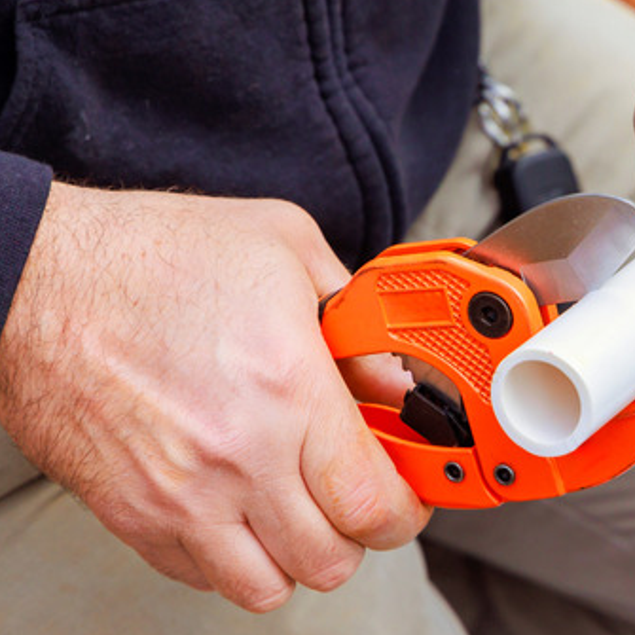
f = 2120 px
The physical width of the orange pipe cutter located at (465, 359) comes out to 97 millimeters.
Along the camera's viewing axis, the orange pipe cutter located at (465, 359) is 630 millimeters out.
